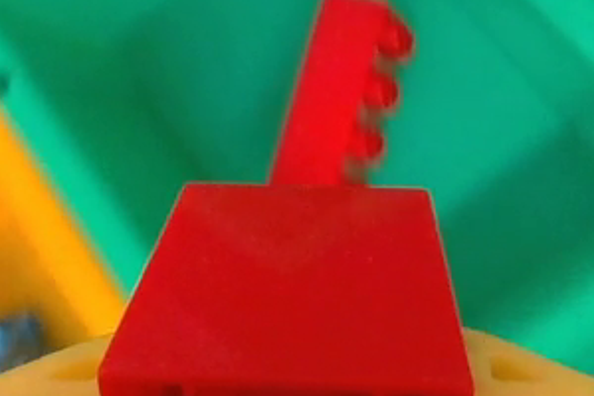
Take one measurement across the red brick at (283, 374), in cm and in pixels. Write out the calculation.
Real size ~ 2.9 cm
Endpoints: (99, 374), (470, 374)
Size in pixels = 470 - 99 = 371 px
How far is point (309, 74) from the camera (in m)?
0.218
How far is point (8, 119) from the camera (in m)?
0.187
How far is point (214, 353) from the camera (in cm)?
6.3
